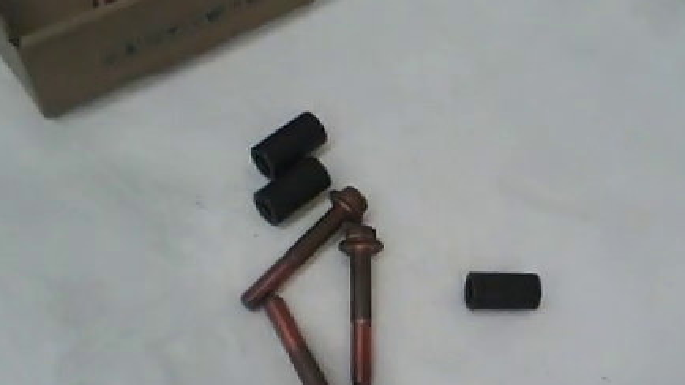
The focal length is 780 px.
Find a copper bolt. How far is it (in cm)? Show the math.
Location: (348, 201)
Endpoints: (246, 306), (360, 192)
Apparent span = √((360 − 246)² + (306 − 192)²) = 161 px
Real span ≈ 7.4 cm
Depth = focal length × real span ÷ apparent span = 780 × 7.4 ÷ 161 = 35.9 cm
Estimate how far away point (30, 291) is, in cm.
33.2
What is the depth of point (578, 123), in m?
0.426
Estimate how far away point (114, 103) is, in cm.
37.0
